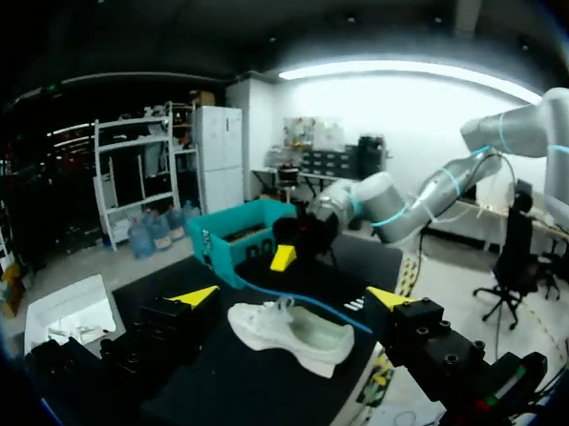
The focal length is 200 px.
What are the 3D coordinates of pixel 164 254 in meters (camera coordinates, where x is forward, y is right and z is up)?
(2.121, -1.470, -0.510)

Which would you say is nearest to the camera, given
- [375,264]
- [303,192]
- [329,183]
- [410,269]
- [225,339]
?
[225,339]

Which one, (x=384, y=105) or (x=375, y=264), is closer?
(x=375, y=264)

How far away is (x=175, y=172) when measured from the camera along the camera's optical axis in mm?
2671

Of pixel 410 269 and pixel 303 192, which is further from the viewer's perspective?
pixel 303 192

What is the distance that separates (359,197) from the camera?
435 millimetres

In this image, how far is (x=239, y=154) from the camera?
3499 mm

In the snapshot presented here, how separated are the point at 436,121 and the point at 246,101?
320.7 centimetres

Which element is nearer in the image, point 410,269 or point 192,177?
point 410,269

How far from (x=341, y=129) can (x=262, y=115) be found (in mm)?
1602

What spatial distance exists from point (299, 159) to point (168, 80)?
2.837 metres

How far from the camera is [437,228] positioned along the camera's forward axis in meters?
2.474

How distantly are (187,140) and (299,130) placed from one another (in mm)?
1972

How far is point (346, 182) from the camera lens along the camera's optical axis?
50.8 centimetres

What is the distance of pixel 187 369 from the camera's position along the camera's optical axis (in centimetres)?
29.3

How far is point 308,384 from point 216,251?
0.442 meters

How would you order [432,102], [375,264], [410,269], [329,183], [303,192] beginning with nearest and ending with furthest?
[375,264], [410,269], [432,102], [329,183], [303,192]

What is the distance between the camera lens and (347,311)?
180 mm

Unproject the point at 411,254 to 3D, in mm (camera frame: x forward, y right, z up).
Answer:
(2103, 1572, -524)

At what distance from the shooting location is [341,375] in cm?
30.0

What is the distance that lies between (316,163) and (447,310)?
258.8 cm

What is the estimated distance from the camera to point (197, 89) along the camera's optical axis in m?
3.036

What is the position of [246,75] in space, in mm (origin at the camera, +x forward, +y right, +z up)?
(3099, -736, 2567)
